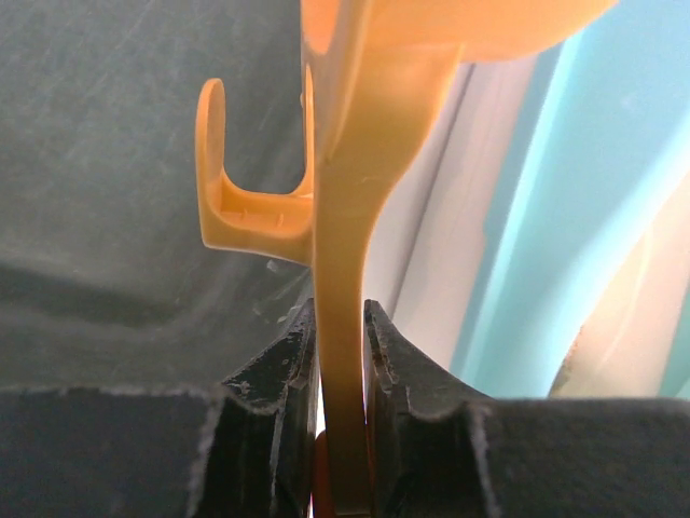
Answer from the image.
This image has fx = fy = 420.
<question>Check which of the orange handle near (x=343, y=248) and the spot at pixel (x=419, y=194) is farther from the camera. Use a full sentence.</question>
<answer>Between the orange handle near (x=343, y=248) and the spot at pixel (x=419, y=194), the object deeper in the scene is the spot at pixel (x=419, y=194).</answer>
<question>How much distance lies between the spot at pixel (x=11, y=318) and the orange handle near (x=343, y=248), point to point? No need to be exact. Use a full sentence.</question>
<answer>The orange handle near (x=343, y=248) lies at a distance from the spot at pixel (x=11, y=318) of about 16cm.</answer>
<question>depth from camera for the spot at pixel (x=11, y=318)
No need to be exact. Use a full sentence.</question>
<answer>From the lens, the spot at pixel (x=11, y=318) is about 17cm away.</answer>
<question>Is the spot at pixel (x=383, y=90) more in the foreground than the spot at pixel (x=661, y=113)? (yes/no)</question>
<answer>Yes.</answer>
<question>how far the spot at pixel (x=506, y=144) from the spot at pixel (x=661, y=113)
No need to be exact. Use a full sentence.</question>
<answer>The straight-line distance between the spot at pixel (x=506, y=144) and the spot at pixel (x=661, y=113) is 7cm.</answer>
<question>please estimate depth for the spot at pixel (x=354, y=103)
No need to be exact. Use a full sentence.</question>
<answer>The photo places the spot at pixel (x=354, y=103) at a depth of 7cm.</answer>
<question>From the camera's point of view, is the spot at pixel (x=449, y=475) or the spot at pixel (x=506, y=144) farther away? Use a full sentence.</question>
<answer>In terms of distance to the camera, between the spot at pixel (x=506, y=144) and the spot at pixel (x=449, y=475) the larger belongs to the spot at pixel (x=506, y=144).</answer>
